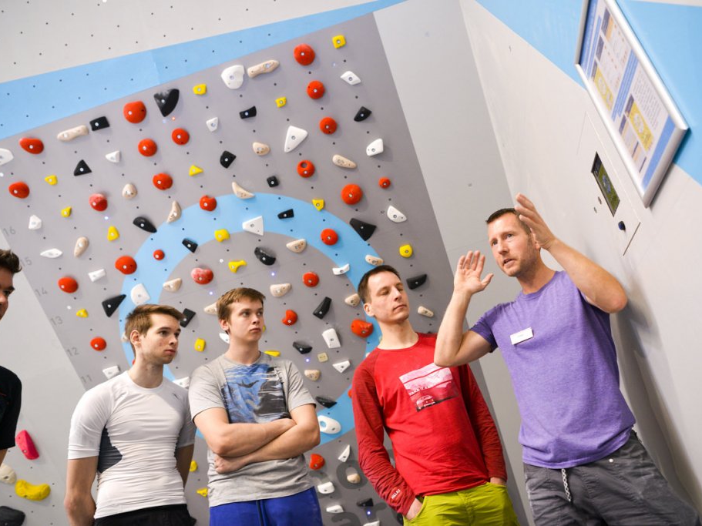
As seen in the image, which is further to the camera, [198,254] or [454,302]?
[198,254]

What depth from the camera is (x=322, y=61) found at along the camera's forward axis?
10.9 feet

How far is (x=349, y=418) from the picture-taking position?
3393mm

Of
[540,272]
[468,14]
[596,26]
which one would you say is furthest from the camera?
[468,14]

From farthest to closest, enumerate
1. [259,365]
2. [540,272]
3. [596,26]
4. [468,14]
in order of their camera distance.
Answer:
[468,14] → [259,365] → [540,272] → [596,26]

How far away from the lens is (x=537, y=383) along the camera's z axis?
1888mm

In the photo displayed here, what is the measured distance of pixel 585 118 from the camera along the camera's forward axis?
70.6 inches

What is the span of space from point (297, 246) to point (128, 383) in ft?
4.02

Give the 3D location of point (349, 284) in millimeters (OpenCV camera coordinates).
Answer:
(-8, 116, 3383)

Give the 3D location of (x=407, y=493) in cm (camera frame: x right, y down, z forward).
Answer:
(19, 79, 217)

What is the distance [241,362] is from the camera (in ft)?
8.10

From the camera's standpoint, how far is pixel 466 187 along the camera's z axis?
331 cm

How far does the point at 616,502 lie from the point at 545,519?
0.74 ft

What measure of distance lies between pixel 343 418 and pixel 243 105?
1.76 m

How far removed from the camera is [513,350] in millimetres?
1988

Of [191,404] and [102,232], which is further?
[102,232]

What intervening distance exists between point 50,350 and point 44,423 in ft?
1.37

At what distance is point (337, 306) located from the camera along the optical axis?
3.40m

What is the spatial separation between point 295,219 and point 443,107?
98 cm

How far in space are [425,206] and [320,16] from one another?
1.14 metres

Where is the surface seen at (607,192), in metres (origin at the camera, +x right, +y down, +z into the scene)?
(0.74, -0.20, 1.81)

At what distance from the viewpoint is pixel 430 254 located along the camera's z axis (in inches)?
132

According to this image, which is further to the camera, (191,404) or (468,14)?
(468,14)
